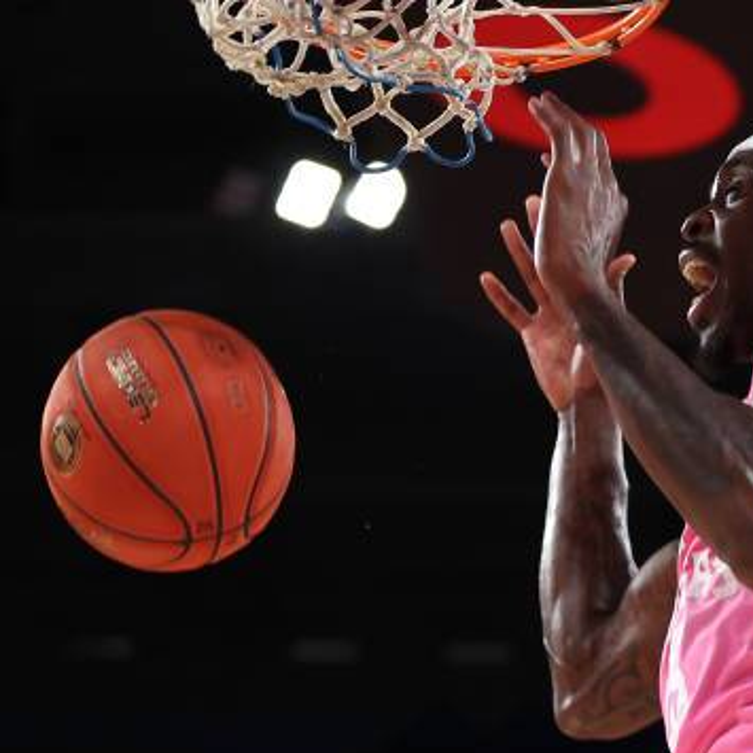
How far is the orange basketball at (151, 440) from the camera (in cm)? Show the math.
Opposite edges: (166, 309), (166, 573)
True size ~ 26.0 cm
Size in the image = 573 - 309 = 264 px
Focal length ~ 3600 px
Depth = focal length * true size / size in the image = 3600 * 26.0 / 264 = 354.5 cm
